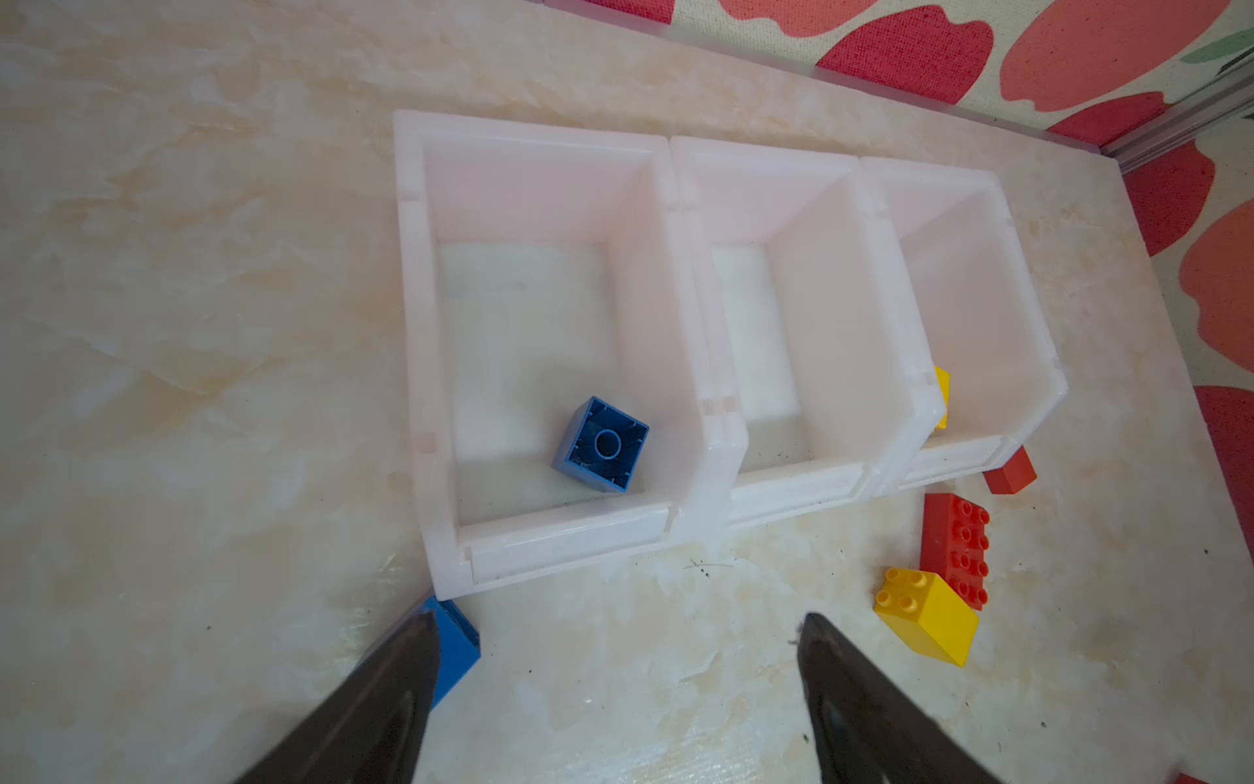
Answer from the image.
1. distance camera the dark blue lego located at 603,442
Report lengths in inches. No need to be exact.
8 in
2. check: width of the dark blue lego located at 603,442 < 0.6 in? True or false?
false
